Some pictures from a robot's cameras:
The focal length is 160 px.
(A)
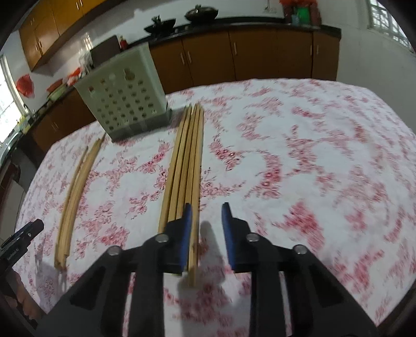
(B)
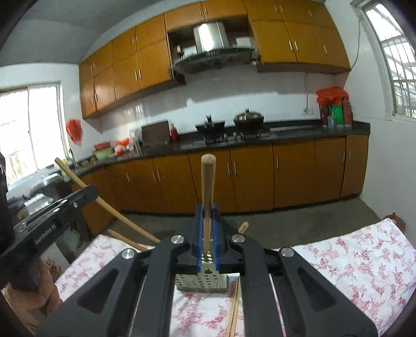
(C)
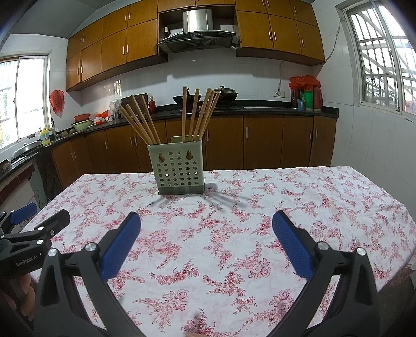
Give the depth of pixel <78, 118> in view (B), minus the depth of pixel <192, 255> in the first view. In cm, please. 165.4 centimetres
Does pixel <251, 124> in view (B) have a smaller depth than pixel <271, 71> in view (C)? Yes
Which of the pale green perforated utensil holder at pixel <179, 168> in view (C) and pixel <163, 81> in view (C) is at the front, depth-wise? The pale green perforated utensil holder at pixel <179, 168> in view (C)
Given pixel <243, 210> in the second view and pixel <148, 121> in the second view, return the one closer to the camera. Pixel <243, 210> in the second view
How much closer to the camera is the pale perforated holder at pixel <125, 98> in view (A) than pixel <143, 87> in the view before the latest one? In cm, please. 131.5 centimetres
